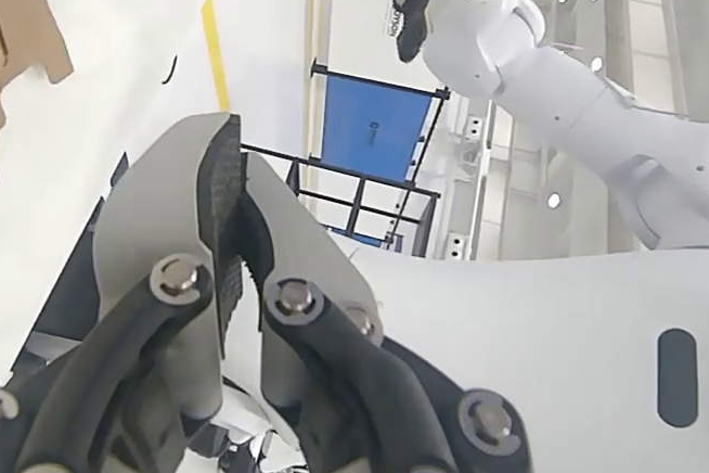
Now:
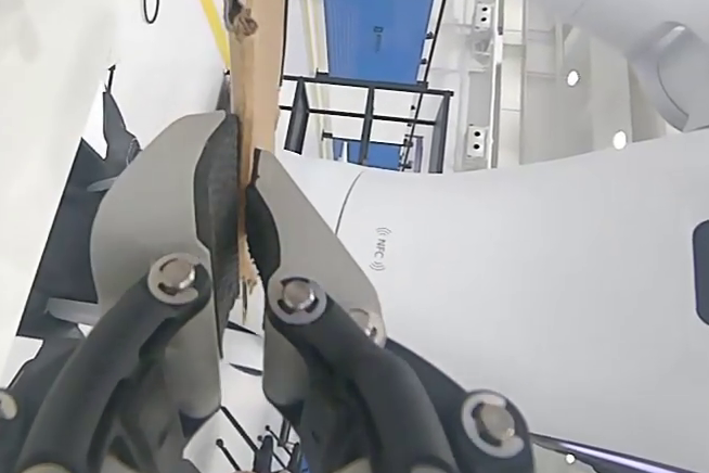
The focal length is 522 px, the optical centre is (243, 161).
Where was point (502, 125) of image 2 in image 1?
[482, 236]
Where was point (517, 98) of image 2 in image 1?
[499, 212]
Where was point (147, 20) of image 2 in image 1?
[165, 81]
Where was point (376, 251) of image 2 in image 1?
hidden
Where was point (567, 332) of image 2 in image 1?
[537, 419]
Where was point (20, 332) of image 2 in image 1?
out of view
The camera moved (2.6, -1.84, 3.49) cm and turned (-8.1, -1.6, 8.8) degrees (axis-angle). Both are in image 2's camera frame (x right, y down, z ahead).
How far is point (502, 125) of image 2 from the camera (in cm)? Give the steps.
In image 1: (482, 236)
Lens distortion: small
Corrected for the turn = (482, 236) rotated by (8.1, 1.6, -8.8) degrees = (502, 124)
Shift in y = 124 − 125 = -1 px, too small to triangulate
Depth ≈ 511.1 cm
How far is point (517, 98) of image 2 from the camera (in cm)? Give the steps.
In image 1: (499, 212)
Lens distortion: small
Corrected for the turn = (499, 212) rotated by (8.1, 1.6, -8.8) degrees = (517, 97)
Shift in y = 97 − 98 = -1 px, too small to triangulate
Depth ≈ 511.9 cm
